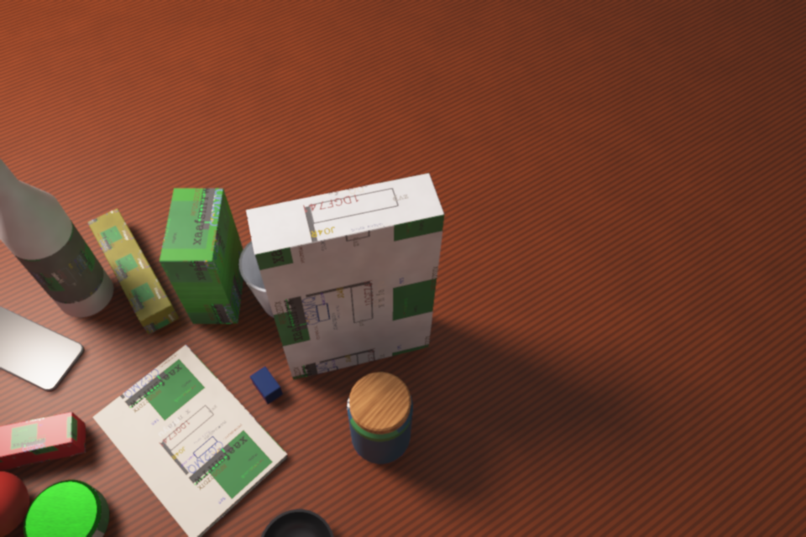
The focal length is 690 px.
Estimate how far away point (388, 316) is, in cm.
82.6
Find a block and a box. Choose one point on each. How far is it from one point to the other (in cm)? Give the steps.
Block: at (266, 385), depth ≈ 87.5 cm
Box: at (133, 271), depth ≈ 94.3 cm
Offset across the image ≈ 24.3 cm
Depth offset = 94.3 − 87.5 = 6.8 cm
Total distance = √(offset across the image² + depth offset²) = √(24.3² + 6.8²) = 25.2 cm
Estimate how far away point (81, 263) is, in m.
0.88
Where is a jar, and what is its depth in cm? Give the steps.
Location: (380, 417)
Edges: (348, 418), (411, 418)
Size in pixels = 411 − 348 = 63 px
Actual size ≈ 7.0 cm
Distance from the camera = focal length × actual size ÷ size in pixels = 690 × 7.0 ÷ 63 = 76.7 cm
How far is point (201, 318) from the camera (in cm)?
93.3
